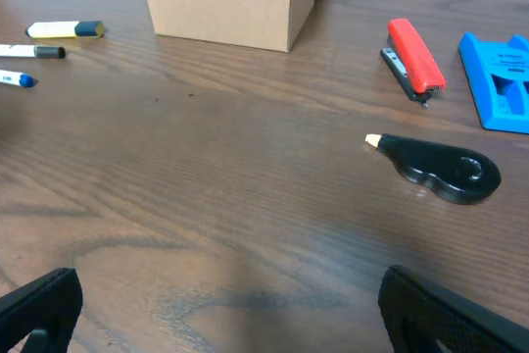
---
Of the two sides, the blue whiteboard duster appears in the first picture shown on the right.
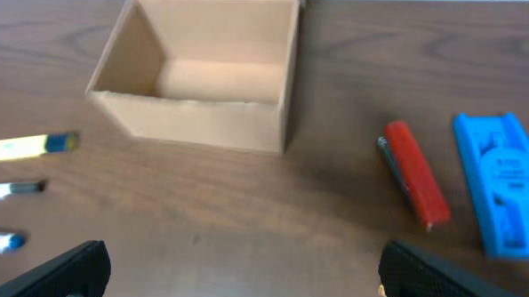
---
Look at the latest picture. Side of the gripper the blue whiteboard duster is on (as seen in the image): right
